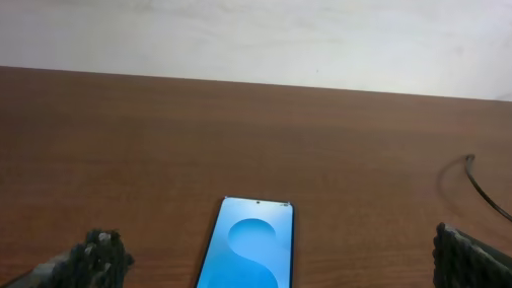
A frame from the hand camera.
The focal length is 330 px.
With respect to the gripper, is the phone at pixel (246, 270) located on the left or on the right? left
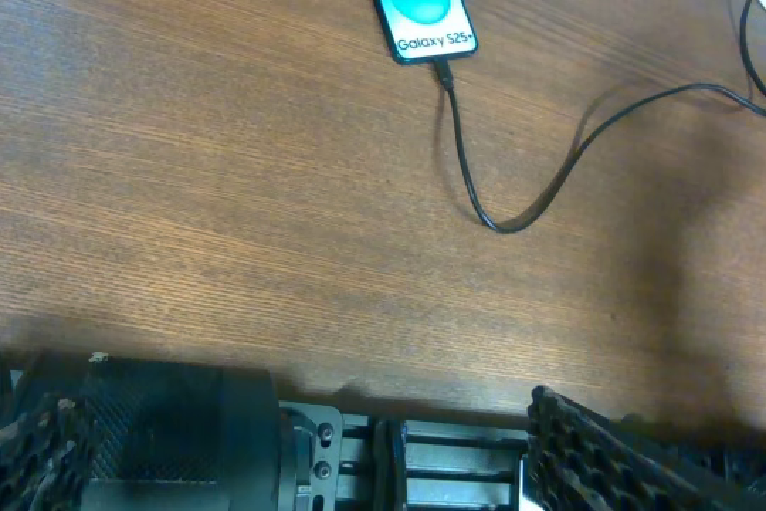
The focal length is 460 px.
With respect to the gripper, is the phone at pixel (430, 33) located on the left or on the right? right
